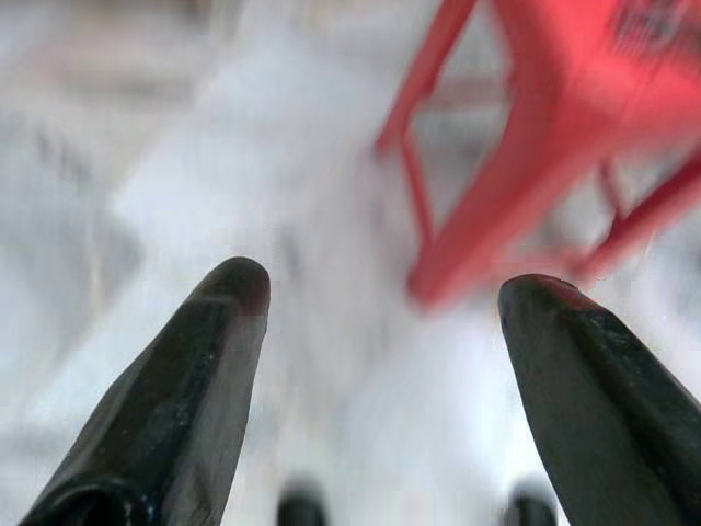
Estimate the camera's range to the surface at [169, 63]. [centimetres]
84.8 centimetres.
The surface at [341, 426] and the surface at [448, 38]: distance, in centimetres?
54.1 centimetres.
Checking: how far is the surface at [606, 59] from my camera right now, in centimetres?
36.4 centimetres.
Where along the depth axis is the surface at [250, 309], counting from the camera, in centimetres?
8.6 centimetres.
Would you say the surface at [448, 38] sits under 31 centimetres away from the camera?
No.
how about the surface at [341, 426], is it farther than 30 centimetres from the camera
Yes.
